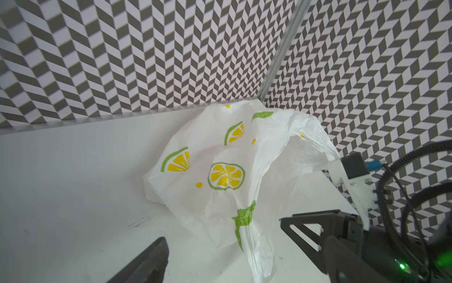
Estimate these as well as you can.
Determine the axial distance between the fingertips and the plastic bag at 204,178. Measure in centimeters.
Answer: Approx. 16.3 cm.
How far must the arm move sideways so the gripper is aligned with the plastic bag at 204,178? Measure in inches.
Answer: Something like 2.3 in to the left.
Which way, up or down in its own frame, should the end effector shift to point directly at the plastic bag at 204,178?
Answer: Shift down.
